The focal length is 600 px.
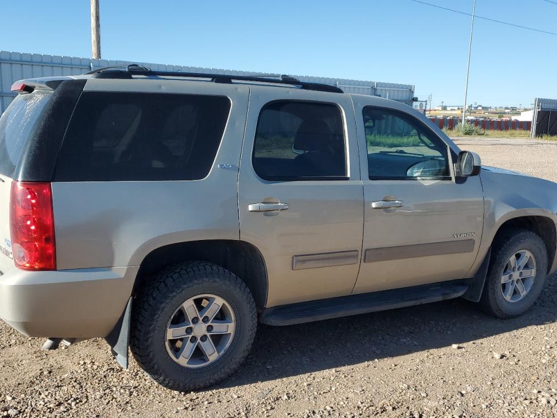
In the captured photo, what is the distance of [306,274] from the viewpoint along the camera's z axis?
13.3ft

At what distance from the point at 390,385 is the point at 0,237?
258 cm

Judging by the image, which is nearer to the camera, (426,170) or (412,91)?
(426,170)

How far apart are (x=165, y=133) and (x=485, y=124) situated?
5221 centimetres

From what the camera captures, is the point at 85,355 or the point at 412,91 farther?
the point at 412,91

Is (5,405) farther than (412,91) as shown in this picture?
No

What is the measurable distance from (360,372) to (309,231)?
3.39 feet

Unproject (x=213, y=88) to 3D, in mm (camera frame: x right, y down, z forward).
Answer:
(-418, -766, 3828)

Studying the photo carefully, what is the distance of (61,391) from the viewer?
141 inches

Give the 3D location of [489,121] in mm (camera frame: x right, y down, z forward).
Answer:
(18056, -7426, 52265)

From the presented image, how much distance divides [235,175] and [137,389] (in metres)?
1.48

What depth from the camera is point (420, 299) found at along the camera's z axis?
4.67 meters

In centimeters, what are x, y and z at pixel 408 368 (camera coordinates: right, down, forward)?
(90, 111, 417)

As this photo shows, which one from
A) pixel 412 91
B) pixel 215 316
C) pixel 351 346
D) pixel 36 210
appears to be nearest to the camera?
pixel 36 210

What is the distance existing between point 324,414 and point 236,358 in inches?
27.1

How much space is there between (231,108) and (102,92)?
32.4 inches

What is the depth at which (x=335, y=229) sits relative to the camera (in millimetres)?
4095

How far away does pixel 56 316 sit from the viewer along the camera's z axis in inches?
128

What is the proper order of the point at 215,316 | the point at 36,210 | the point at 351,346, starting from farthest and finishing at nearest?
the point at 351,346, the point at 215,316, the point at 36,210

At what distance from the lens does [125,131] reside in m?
3.47

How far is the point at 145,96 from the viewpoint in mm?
3578

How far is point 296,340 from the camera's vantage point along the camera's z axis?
183 inches

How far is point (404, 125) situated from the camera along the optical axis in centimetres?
471
